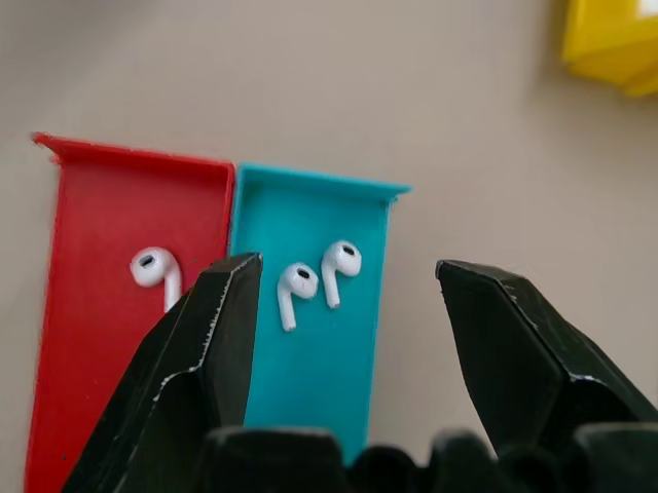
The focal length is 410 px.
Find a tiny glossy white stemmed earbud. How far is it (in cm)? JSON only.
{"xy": [154, 266], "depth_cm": 16.2}
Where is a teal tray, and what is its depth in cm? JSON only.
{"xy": [280, 223], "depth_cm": 18.2}
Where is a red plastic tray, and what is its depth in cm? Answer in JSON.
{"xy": [126, 200], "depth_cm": 17.1}
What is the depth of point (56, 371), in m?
0.167
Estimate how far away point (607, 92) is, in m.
0.221
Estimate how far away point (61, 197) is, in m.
0.167
